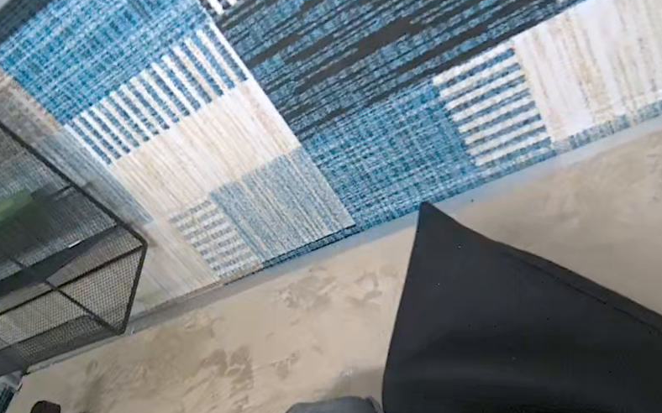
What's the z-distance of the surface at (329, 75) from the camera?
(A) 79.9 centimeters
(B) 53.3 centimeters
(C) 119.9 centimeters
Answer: (B) 53.3 centimeters
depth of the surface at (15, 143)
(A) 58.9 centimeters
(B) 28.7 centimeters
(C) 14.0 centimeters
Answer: (A) 58.9 centimeters
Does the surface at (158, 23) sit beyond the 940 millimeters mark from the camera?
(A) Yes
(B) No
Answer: (B) No
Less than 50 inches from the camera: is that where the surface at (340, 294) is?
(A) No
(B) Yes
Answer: (B) Yes
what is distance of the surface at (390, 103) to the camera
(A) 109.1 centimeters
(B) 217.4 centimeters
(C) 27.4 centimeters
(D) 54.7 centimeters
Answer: (D) 54.7 centimeters
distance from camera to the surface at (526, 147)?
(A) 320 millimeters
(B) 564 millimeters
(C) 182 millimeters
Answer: (B) 564 millimeters
